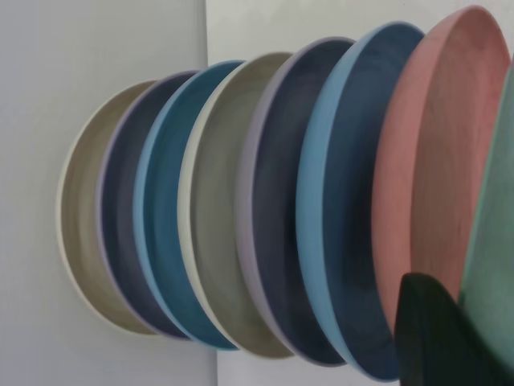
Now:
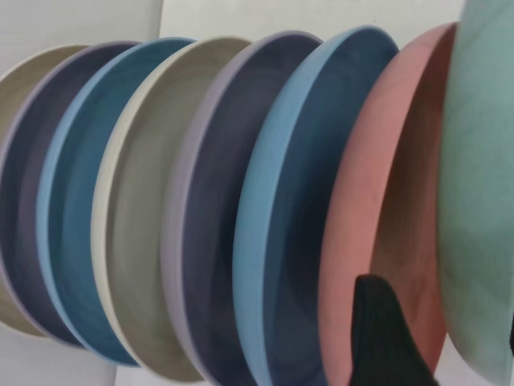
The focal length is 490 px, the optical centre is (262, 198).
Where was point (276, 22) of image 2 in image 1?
[315, 19]
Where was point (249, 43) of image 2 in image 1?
[289, 55]
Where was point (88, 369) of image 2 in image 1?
[194, 361]
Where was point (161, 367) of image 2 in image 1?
[256, 349]
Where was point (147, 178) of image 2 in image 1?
[220, 189]
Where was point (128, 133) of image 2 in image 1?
[199, 154]
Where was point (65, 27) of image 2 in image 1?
[129, 63]
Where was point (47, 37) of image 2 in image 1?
[116, 75]
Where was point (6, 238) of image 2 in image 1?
[114, 255]
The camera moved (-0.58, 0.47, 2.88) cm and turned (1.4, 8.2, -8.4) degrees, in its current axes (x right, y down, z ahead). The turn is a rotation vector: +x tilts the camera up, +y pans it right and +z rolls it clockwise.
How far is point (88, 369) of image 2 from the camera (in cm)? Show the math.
In image 1: (194, 361)
Lens distortion: small
With the camera's turn undone = (194, 361) rotated by (-1.4, -8.2, 8.4) degrees = (95, 363)
Disparity in x = 95 − 88 = 7 px, too small to triangulate
Depth ≈ 41.9 cm
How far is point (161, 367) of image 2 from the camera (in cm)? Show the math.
In image 1: (256, 349)
Lens distortion: small
With the camera's turn undone = (256, 349) rotated by (-1.4, -8.2, 8.4) degrees = (162, 357)
Disparity in y = 357 − 367 = -10 px
Pixels from centre = 357 − 198 = 159 px
Depth = (focal length × move down − pixels from centre × move ahead) / disparity = (490 × 0.47 − 159 × 2.88) / (-10) = (230.3 − 457.92) / (-10) = -227.62 / (-10) = 22.8 cm
